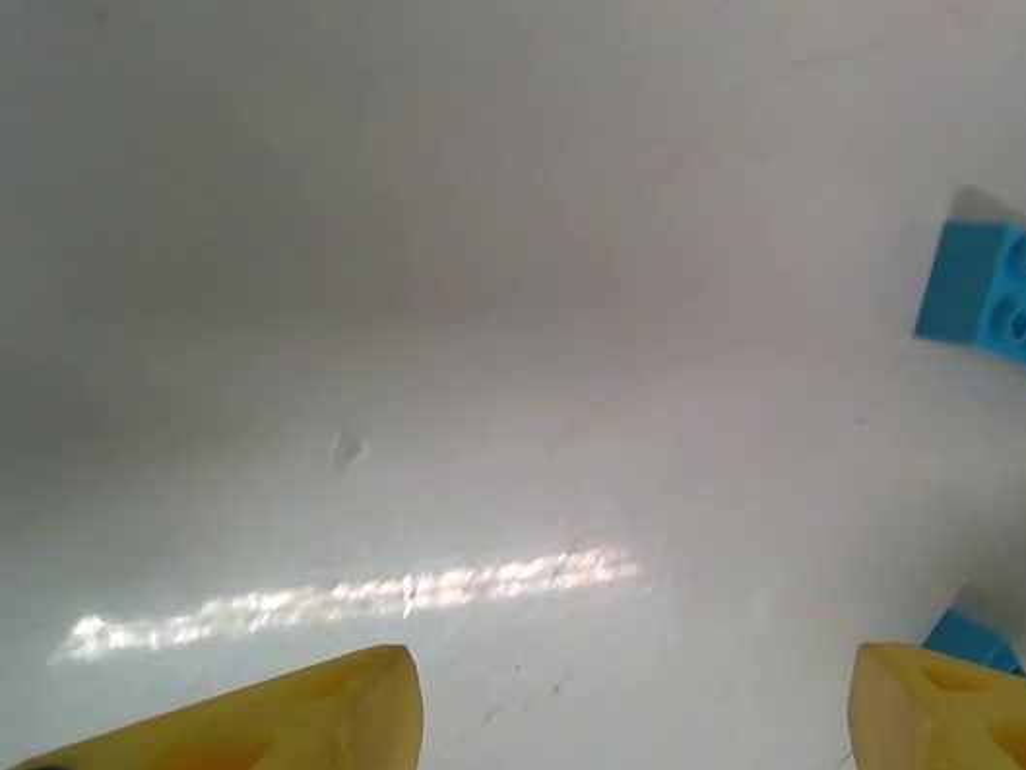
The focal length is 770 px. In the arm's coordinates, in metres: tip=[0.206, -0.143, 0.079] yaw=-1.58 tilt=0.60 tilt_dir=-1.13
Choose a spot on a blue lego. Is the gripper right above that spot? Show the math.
Blue lego: pixel (1015, 295)
Where the gripper would land: (457, 526)
Gap right in the image ≈ 0.140 m
Gap up in the image ≈ 0.039 m
Image right, in the arm's axes = (cos(yaw), sin(yaw)) = (cos(-1.58), sin(-1.58)) = (-0.009, -1.000)
Image up, in the arm's axes = (-sin(yaw), cos(yaw)) = (1.000, -0.009)
Move = gap right × image right + gap up × image up = 0.140 × (-0.009, -1.000) + 0.039 × (1.000, -0.009) = (0.038, -0.140) m
Target = tip + move = (0.206, -0.143) + (0.038, -0.140) = (0.244, -0.283) m
Length of the move = √(0.038² + (-0.140)²) = 0.145 m
Lined up (within 0.02 m)? 0.145 ≥ 0.02, so no
